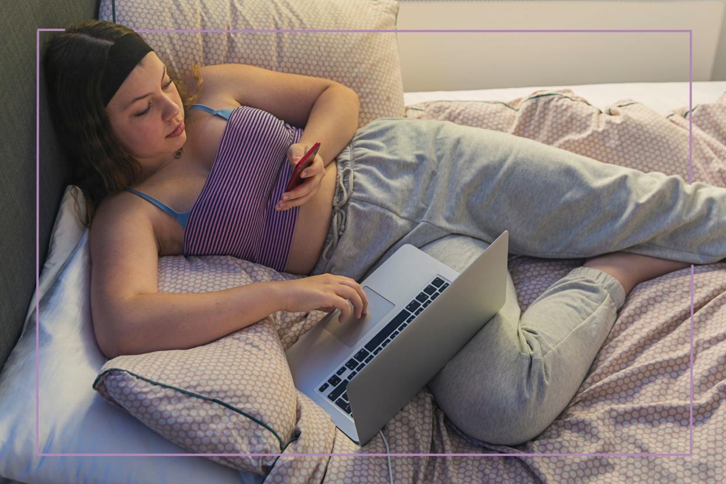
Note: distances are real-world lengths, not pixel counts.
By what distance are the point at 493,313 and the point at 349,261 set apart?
29 cm

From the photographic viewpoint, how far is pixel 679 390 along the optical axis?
107 centimetres

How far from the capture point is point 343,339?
3.71 ft

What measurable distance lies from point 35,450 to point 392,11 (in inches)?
47.3

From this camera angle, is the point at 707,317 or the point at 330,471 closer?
the point at 330,471

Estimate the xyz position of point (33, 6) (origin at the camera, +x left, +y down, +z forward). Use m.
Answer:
(0.52, -0.37, 1.08)

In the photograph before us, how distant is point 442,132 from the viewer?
134 cm

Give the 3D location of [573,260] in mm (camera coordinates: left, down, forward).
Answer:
(-403, 36, 1299)

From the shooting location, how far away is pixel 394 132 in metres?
1.35

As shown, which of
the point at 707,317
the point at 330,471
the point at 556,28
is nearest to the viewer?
the point at 330,471

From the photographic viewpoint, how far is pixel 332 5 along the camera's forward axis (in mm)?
1540

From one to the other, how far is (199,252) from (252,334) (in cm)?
23

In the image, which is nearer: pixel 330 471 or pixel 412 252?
pixel 330 471

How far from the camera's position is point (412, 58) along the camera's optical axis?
6.66 feet

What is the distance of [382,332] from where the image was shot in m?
1.12

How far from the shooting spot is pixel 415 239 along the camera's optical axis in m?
1.25

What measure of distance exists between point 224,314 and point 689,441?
2.37ft

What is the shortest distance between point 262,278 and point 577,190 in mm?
588

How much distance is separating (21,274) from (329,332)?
0.49 metres

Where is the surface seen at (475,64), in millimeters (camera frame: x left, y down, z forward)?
(-340, -536, 2049)

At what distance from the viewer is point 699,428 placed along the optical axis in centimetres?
102

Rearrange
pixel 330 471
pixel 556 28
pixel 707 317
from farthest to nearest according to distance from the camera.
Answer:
1. pixel 556 28
2. pixel 707 317
3. pixel 330 471

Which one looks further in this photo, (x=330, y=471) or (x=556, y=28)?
(x=556, y=28)
